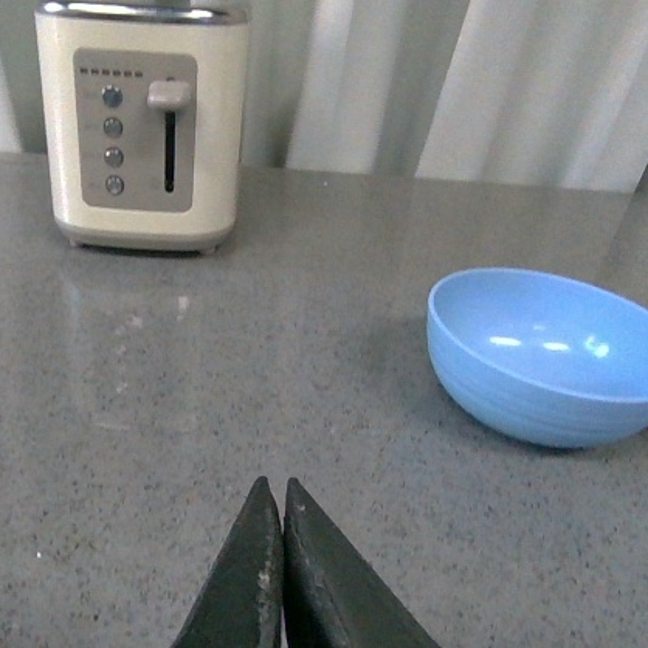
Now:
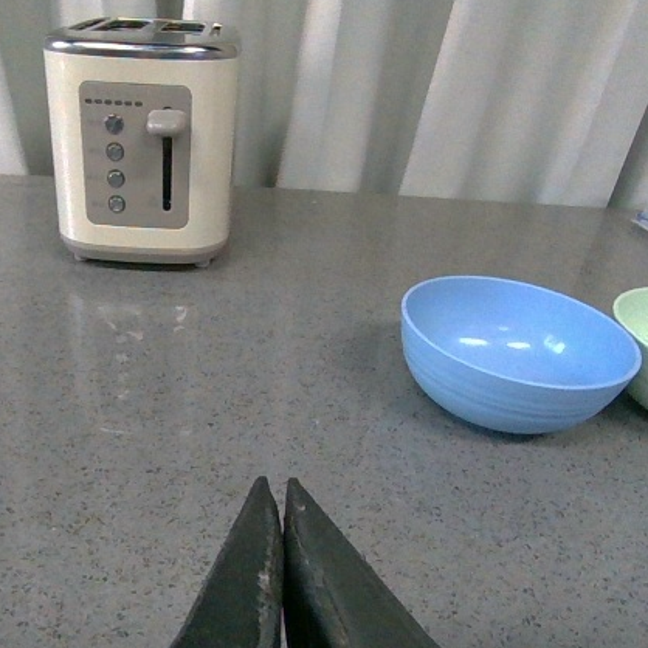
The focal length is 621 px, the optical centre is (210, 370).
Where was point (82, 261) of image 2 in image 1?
[78, 247]
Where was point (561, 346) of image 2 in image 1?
[604, 349]
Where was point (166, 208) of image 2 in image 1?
[169, 190]
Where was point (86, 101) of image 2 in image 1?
[81, 71]
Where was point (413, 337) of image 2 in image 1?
[439, 335]
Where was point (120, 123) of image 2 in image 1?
[118, 95]
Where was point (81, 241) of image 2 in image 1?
[76, 225]
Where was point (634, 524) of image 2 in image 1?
out of view
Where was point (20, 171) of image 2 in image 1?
[14, 148]
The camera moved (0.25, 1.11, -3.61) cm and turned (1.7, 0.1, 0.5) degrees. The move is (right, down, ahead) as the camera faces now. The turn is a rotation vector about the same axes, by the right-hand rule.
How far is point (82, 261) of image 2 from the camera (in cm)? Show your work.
Same point in image 1: (78, 247)
Lens distortion: small
With the camera's turn undone = (78, 247) rotated by (-1.7, -0.1, -0.5) degrees = (77, 267)
Shift in y = 267 - 261 = 6 px, too small to triangulate
Estimated depth: about 55.9 cm
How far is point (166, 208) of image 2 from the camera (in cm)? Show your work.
Same point in image 1: (169, 190)
Lens distortion: small
With the camera's turn undone = (169, 190) rotated by (-1.7, -0.1, -0.5) degrees = (167, 210)
Shift in y = 210 - 208 = 2 px, too small to triangulate
Estimated depth: about 51.1 cm
